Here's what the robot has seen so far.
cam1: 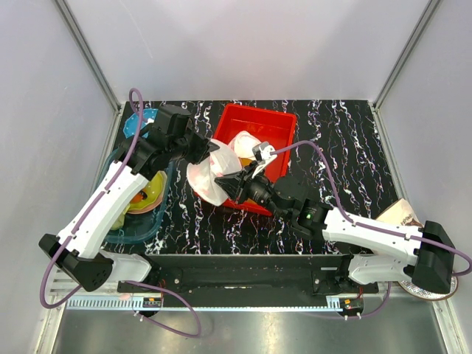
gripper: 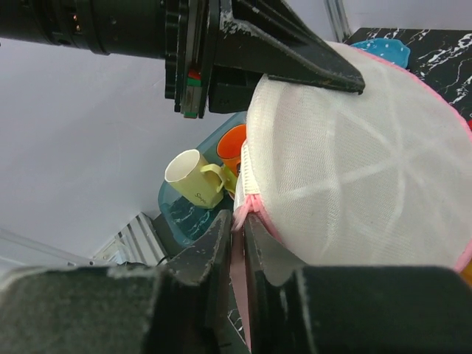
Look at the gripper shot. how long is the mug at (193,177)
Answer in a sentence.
In real life, the mug at (193,177) is about 0.124 metres long.
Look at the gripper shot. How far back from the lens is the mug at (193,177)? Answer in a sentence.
The photo places the mug at (193,177) at a depth of 0.529 metres.
